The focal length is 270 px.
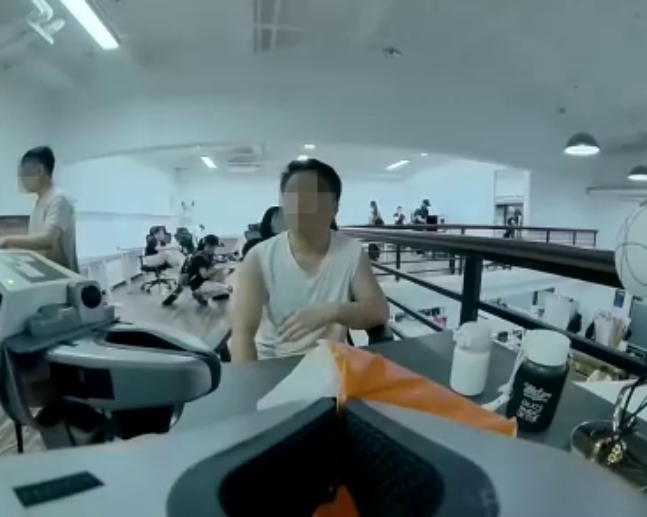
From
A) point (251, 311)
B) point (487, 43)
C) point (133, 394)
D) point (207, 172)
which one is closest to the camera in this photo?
point (133, 394)

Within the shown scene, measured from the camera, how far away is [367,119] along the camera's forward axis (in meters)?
3.219

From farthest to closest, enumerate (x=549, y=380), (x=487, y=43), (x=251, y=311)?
(x=487, y=43)
(x=251, y=311)
(x=549, y=380)

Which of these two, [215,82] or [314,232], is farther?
[215,82]

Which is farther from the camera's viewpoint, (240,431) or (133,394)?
(133,394)

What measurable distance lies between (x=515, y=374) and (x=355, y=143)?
341.3 centimetres

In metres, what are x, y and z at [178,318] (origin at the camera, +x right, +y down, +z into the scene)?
(-1.800, 0.723, 3.068)

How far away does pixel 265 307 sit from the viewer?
33.90 inches

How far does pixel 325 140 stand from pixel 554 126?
156.13 inches

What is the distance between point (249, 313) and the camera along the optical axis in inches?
32.27

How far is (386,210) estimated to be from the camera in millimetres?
5111

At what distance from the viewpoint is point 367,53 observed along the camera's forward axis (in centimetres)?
291.9

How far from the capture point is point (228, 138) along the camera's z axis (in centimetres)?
313.9

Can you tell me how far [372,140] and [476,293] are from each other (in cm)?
297.6

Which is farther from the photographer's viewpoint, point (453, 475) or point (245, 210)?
point (245, 210)

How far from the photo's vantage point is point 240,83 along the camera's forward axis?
2.945 meters

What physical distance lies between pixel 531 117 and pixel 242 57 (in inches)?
171.88

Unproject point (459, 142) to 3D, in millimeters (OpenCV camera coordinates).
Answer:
(1928, -1705, 3427)

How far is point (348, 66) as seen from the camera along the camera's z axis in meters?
2.967

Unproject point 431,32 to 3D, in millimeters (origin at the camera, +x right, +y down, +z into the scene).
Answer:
(1208, -2679, 2486)

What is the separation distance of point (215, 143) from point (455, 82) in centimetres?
331.1

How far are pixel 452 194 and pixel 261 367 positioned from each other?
5.436 metres

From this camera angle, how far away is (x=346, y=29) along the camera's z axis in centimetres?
256.4
